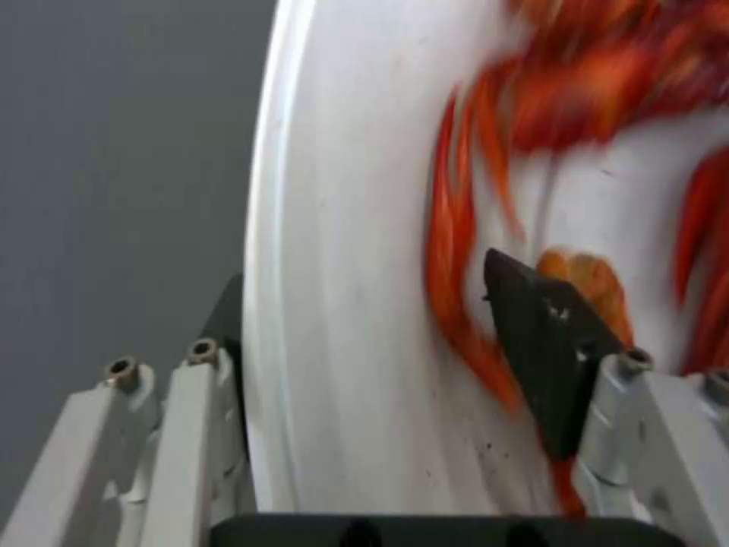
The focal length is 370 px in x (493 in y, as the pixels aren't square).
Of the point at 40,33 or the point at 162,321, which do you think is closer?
the point at 162,321

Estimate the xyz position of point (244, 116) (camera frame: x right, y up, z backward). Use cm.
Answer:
(-6.7, 6.6, -20.6)

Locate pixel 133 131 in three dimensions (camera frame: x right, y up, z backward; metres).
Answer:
(-0.128, 0.059, -0.202)

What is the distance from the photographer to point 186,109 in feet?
0.682

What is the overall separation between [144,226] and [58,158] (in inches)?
2.51

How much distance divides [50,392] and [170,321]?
0.052 m

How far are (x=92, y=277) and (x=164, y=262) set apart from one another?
33 millimetres

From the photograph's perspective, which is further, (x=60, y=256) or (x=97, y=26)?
(x=97, y=26)

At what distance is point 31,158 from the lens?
19.5 cm

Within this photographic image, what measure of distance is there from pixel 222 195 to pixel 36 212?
0.307ft

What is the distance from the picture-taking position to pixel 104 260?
175mm

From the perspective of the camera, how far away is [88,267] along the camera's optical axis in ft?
0.570

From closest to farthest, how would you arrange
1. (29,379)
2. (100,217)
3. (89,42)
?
(29,379)
(100,217)
(89,42)

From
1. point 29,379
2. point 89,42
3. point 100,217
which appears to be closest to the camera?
point 29,379

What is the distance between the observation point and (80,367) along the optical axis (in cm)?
15.8

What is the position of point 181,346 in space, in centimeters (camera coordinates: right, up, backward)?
(-8.1, -2.4, -16.2)

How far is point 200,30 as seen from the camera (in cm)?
23.0

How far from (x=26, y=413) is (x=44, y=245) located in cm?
6.2

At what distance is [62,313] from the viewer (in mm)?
166

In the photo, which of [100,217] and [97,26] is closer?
[100,217]

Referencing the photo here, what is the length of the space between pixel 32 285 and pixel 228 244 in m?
0.091

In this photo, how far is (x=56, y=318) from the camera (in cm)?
16.5

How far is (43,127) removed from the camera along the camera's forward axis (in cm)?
20.3
